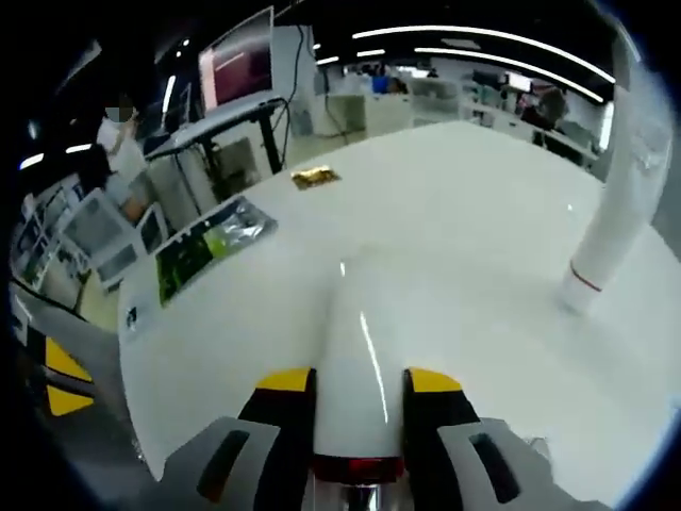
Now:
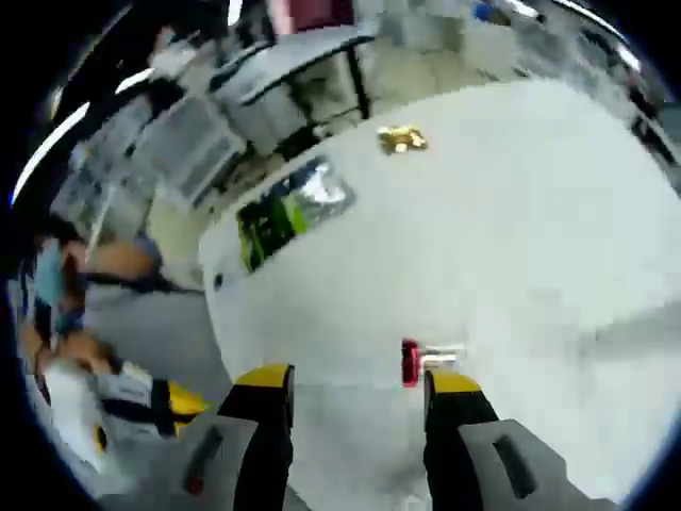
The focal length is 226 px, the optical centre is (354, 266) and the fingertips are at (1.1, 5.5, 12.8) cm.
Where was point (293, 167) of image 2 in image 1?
[213, 212]
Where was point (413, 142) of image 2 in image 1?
[327, 178]
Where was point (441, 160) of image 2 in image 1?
[355, 187]
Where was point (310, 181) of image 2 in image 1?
[229, 218]
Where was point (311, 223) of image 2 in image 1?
[230, 250]
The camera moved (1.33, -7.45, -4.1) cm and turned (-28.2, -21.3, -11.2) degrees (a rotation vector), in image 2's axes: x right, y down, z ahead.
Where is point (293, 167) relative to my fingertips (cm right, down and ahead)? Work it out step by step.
Match in image 1: (213, 212)
Lens distortion: large, but it has little effect on this depth
Corrected for the turn = (213, 212) rotated by (28.2, 21.3, 11.2) degrees = (314, 62)
Parallax in y = 62 - 167 = -105 px
Pixels from centre = 62 - 266 = -204 px
Depth = (focal length * move down - pixels from centre * move ahead) / parallax = (226 * (-7.45) - (-204) * (-4.1)) / (-105) = (-1683.7 - 836.4) / (-105) = -2520.1 / (-105) = 24.0 cm
Right of the camera ≈ -7.2 cm
Down from the camera ≈ -11.6 cm
From the fingertips = (right, down, depth) - fingertips = (-7.2, -11.6, 24.0) - (1.1, 5.5, 12.8) = (-8.3, -17.1, 11.2) cm
Between the fingers? no
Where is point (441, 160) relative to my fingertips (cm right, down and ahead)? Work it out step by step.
Match in image 1: (355, 187)
Lens distortion: large, but it has little effect on this depth
Corrected for the turn = (355, 187) rotated by (28.2, 21.3, 11.2) degrees = (505, 11)
Parallax in y = 11 - 160 = -149 px
Pixels from centre = 11 - 266 = -255 px
Depth = (focal length * move down - pixels from centre * move ahead) / parallax = (226 * (-7.45) - (-255) * (-4.1)) / (-149) = (-1683.7 - 1045.5) / (-149) = -2729.2 / (-149) = 18.3 cm
Right of the camera ≈ 8.1 cm
Down from the camera ≈ -9.9 cm
From the fingertips = (right, down, depth) - fingertips = (8.1, -9.9, 18.3) - (1.1, 5.5, 12.8) = (7.0, -15.4, 5.5) cm
Between the fingers? no
